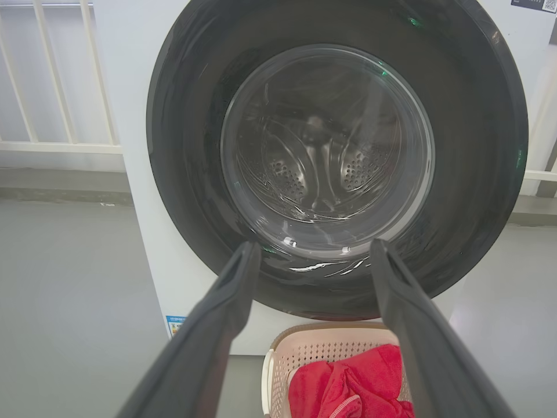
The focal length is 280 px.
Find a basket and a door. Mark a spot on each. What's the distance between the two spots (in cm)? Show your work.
Basket: at (301, 354), depth ≈ 54.7 cm
Door: at (477, 145), depth ≈ 36.8 cm
Gap across the image ≈ 44.2 cm
Depth gap = 54.7 − 36.8 = 17.9 cm
Total distance = √(gap across the image² + depth gap²) = √(44.2² + 17.9²) = 47.7 cm
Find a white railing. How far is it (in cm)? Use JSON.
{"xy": [30, 145], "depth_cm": 114.2}
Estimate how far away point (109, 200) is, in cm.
121.4
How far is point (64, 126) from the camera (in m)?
1.134
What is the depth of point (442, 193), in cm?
41.5
